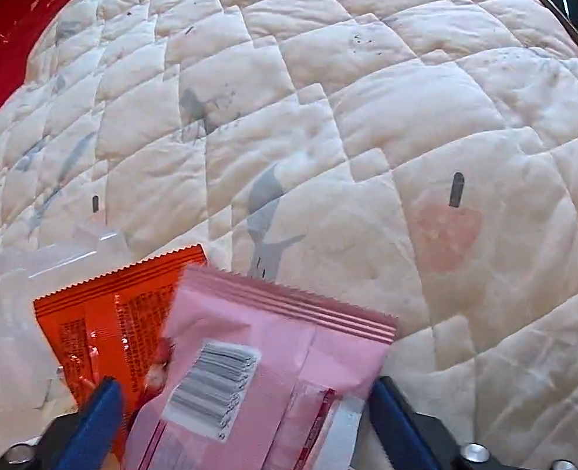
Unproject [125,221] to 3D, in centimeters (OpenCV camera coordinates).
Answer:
(-10.1, -1.0, 20.8)

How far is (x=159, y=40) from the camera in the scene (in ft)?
0.985

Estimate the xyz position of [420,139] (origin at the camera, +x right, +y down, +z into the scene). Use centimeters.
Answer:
(5.8, -4.3, 14.7)

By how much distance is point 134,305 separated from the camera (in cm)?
13.9

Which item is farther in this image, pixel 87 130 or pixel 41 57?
pixel 41 57

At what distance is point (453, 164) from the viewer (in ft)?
0.443

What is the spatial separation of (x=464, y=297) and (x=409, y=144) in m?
0.067

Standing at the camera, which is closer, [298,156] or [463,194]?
[463,194]

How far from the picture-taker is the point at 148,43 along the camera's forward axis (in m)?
0.306

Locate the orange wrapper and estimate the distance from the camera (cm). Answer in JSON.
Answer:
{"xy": [115, 321], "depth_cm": 13.3}

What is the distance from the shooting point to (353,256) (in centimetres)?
13.7

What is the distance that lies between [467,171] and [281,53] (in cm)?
15.8

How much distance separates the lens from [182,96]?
24.0 cm

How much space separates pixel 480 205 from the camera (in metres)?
0.127

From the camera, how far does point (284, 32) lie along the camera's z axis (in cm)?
24.2

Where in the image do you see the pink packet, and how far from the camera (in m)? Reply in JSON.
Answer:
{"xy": [238, 426], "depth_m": 0.093}

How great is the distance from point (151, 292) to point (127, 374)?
3.8 cm

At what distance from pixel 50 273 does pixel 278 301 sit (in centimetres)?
12.0
